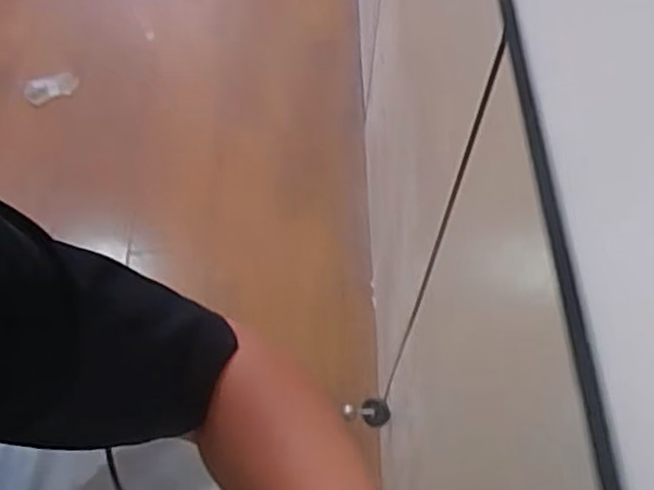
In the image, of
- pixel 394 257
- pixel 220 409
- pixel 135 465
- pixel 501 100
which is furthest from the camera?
pixel 394 257

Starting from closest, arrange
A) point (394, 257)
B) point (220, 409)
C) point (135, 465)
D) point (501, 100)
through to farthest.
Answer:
point (220, 409)
point (135, 465)
point (501, 100)
point (394, 257)

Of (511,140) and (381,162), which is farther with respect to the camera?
(381,162)

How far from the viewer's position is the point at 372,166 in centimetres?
127.9

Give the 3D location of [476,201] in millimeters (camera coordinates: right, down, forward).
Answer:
(227, -65, 1044)

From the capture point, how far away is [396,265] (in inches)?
46.51

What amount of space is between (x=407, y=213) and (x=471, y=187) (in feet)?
0.688

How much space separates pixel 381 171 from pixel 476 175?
0.267 metres

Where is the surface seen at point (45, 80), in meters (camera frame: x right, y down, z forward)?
(-0.601, -0.349, 1.472)

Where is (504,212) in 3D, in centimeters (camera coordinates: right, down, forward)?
(26.6, -4.9, 103.2)

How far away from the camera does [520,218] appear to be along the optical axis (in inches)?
40.38

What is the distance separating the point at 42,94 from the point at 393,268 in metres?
0.859

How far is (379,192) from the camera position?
126.7cm

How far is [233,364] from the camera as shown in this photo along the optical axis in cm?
37.2

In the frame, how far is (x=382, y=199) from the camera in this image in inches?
49.46

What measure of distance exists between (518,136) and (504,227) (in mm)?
136

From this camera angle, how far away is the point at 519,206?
102.6cm

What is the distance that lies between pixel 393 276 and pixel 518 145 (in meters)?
0.298

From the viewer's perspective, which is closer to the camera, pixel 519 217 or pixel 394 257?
pixel 519 217

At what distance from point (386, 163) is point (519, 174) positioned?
11.84 inches

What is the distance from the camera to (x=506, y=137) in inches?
39.70

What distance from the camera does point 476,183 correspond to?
1.035 m

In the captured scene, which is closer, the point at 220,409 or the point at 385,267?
the point at 220,409
